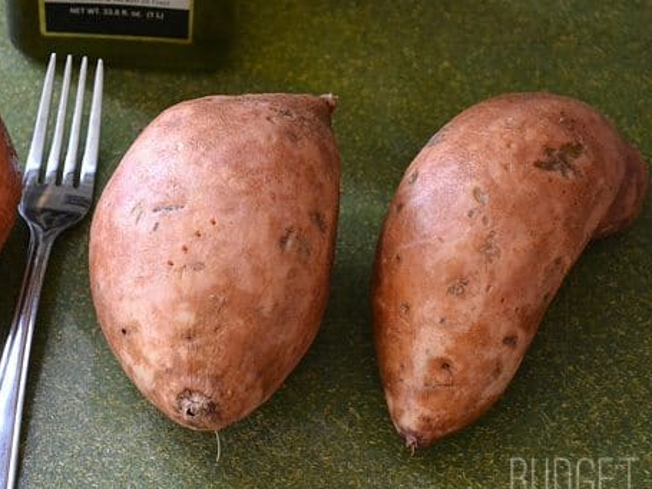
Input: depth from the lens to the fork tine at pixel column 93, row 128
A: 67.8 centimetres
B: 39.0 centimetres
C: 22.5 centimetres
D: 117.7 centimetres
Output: A
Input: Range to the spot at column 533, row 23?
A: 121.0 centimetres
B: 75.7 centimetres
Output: B
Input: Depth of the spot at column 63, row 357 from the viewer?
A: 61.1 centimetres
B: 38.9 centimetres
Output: A
